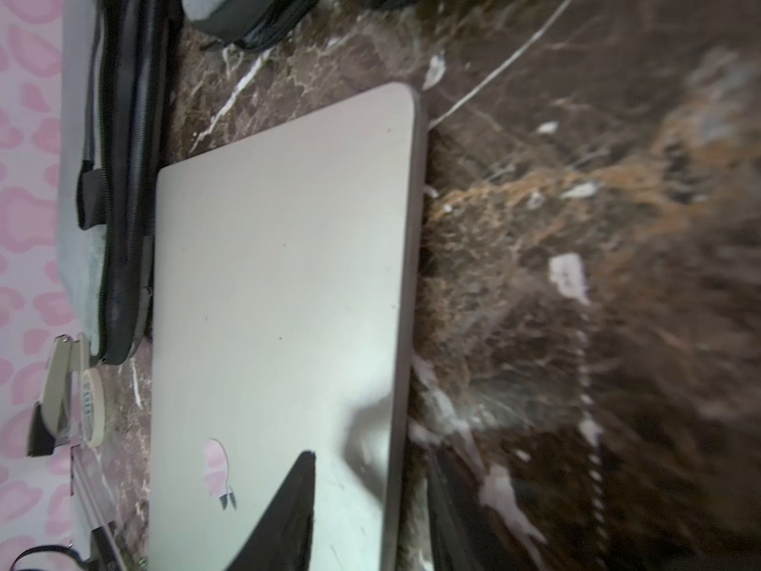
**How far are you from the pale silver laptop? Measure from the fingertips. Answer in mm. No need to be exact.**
87

